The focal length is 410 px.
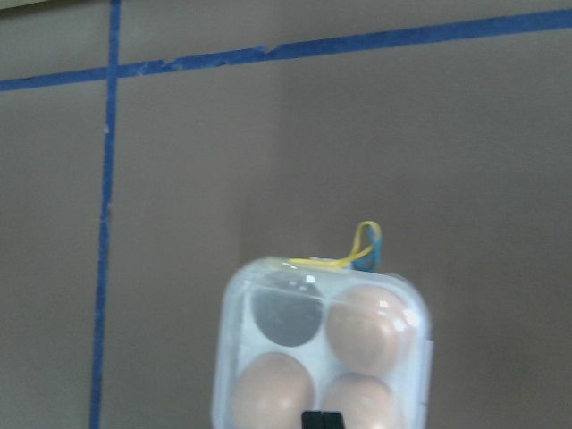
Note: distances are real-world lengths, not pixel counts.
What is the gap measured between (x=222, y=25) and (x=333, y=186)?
0.144 meters

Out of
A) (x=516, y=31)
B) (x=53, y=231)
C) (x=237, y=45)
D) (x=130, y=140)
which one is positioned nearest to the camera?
(x=516, y=31)

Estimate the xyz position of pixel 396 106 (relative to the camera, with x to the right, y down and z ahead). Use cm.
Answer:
(6.7, -6.6, 25.5)

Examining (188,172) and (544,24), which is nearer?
(544,24)

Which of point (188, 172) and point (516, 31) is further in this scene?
point (188, 172)

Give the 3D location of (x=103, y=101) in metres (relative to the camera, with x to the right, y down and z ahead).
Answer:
(-0.149, -0.091, 0.335)

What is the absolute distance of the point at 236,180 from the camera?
0.292 meters

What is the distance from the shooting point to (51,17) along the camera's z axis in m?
0.357

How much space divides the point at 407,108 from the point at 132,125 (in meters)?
0.208

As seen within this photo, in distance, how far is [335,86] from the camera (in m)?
0.269

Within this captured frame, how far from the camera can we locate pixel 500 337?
231mm

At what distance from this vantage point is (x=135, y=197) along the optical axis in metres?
0.322

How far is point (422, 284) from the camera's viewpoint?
24.6cm

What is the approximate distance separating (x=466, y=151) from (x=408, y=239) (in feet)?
0.200

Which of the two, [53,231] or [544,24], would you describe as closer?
[544,24]

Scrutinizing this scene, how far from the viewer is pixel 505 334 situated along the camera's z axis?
0.231m

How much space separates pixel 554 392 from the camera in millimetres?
222

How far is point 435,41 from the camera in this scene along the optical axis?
0.248 m

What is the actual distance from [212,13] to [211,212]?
145 mm

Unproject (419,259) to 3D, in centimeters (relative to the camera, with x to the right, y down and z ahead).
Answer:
(7.9, 2.8, 24.8)

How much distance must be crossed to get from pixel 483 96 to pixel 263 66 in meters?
0.143

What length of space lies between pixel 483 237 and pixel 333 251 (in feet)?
0.288

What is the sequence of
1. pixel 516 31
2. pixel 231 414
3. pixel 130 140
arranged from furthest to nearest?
pixel 130 140
pixel 516 31
pixel 231 414
